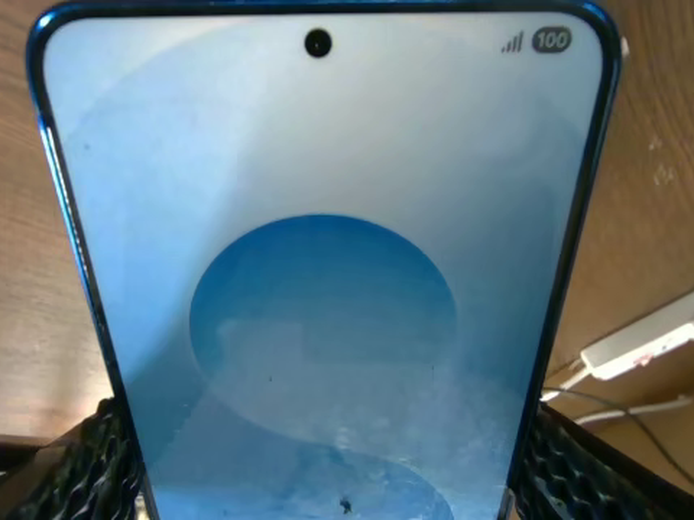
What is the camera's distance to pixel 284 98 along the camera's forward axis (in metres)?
0.061

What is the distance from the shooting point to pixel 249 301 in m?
0.074

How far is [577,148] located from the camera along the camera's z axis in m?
0.064

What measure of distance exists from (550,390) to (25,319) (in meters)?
0.557

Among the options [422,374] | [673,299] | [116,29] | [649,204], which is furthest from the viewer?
[673,299]

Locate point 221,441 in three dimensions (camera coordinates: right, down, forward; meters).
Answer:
(-0.023, 0.034, 0.086)

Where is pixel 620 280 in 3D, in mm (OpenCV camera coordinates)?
(236, 18, 410)

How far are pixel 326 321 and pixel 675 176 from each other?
33.1 cm

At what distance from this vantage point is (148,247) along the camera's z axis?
0.069 metres

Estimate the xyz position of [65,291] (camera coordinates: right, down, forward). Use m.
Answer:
(-0.157, 0.017, 0.254)

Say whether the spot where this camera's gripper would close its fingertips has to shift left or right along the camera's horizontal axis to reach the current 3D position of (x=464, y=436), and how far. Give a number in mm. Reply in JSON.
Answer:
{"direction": "right", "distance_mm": 26}

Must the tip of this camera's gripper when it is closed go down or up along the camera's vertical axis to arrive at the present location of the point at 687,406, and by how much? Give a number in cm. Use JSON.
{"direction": "down", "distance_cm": 20.0}

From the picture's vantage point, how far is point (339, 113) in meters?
0.062

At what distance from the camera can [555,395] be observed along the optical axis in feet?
1.975

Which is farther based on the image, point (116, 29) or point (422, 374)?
point (422, 374)

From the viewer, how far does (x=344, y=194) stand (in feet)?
0.219

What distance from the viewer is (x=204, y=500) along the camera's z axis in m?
0.094

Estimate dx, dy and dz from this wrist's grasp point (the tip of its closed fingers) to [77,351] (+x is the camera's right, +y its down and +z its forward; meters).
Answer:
(-0.171, 0.026, 0.202)

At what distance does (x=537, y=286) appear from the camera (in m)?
0.074

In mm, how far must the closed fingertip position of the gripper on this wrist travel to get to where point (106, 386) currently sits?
303

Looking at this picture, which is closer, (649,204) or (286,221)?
(286,221)

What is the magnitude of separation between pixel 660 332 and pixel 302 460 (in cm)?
50.1

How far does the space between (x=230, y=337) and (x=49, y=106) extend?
4.2 cm

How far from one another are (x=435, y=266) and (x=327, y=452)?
0.042 m

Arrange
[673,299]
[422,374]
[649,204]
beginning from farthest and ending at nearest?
1. [673,299]
2. [649,204]
3. [422,374]
